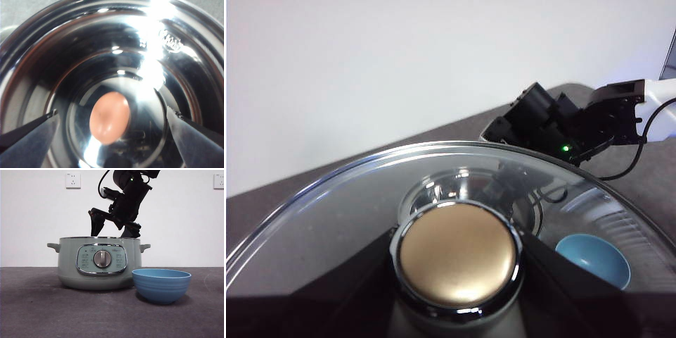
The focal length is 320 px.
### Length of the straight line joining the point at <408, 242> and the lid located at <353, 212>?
4.2 inches

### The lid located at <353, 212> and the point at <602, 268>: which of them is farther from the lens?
the point at <602, 268>

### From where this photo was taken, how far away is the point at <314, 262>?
7.1 inches

